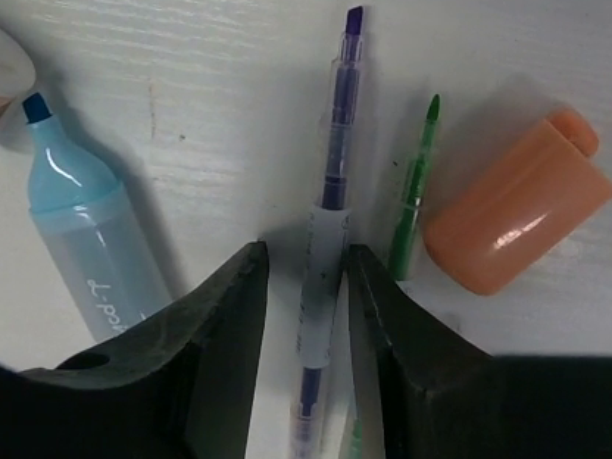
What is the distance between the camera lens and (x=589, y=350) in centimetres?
15.7

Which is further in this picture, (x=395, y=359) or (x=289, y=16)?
(x=289, y=16)

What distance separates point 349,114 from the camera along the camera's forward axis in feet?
0.424

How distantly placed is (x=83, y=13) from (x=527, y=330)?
13.6 cm

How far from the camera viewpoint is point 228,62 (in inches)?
5.03

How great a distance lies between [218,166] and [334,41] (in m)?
0.041

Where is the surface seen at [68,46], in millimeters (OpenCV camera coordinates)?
(-54, -41, 129)

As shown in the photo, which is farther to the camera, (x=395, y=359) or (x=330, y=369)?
(x=330, y=369)

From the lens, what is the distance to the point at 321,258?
14.3 centimetres

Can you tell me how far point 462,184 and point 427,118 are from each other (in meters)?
0.019

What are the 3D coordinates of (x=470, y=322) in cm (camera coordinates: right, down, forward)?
(4.4, 2.5, 15.6)

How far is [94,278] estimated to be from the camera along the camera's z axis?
143 millimetres

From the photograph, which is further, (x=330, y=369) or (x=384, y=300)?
(x=330, y=369)

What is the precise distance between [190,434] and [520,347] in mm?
112

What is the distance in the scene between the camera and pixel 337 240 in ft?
0.464

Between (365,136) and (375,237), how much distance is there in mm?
27

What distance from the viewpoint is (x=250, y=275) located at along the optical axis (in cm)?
12.4

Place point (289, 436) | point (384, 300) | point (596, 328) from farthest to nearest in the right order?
point (289, 436) > point (596, 328) > point (384, 300)

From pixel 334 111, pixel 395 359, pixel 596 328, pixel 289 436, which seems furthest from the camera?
pixel 289 436

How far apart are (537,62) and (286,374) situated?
10.7 centimetres

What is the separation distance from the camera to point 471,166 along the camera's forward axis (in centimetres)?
13.5

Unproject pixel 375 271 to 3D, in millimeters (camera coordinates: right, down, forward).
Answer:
(15, 9, 122)

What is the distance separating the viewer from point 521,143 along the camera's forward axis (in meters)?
0.121
